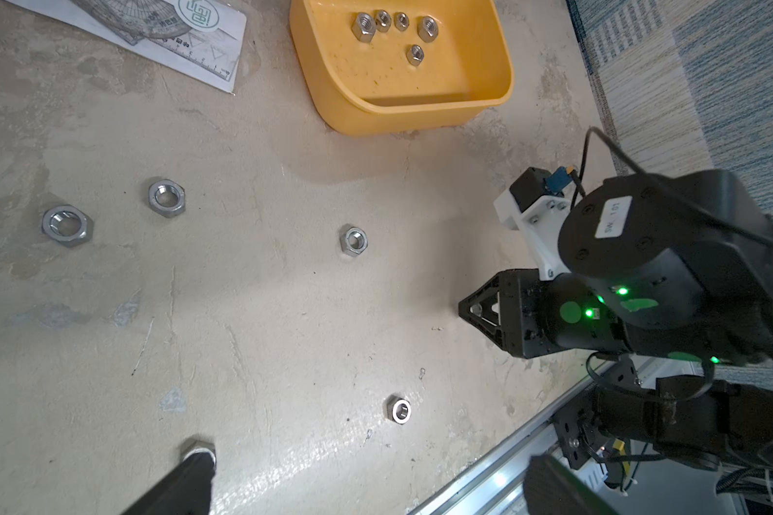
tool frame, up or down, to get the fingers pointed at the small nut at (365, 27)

Up.

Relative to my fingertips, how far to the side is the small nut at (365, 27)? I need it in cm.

Left 1.1 centimeters.

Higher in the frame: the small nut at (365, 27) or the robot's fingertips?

The small nut at (365, 27).

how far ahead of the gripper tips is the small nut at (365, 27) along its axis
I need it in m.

Approx. 0.377 meters.

